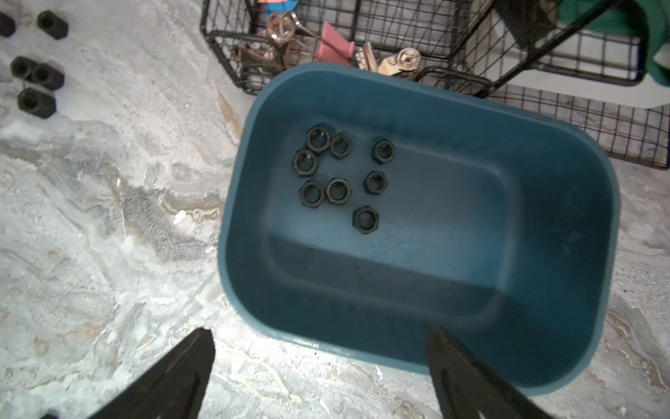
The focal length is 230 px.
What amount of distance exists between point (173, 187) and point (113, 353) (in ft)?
0.470

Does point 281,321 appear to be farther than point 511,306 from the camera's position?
No

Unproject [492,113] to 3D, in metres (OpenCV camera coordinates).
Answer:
(0.114, -0.058, 0.157)

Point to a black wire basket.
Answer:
(232,54)

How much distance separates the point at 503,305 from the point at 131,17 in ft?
1.383

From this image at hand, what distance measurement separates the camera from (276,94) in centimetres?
15.3

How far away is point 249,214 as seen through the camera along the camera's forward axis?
175 millimetres

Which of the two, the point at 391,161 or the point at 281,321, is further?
the point at 391,161

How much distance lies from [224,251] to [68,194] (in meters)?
0.182

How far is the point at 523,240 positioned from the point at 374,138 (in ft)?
0.518

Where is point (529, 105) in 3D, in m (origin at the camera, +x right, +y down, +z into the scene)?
(0.193, -0.087, 0.218)

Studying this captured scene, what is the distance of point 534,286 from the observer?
19.3 cm

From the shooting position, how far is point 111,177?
0.211 m

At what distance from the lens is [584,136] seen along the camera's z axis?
154mm

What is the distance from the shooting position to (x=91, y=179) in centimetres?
21.1

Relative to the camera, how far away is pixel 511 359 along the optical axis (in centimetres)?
16.7

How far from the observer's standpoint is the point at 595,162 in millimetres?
160

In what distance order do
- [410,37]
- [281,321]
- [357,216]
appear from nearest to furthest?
[281,321]
[357,216]
[410,37]
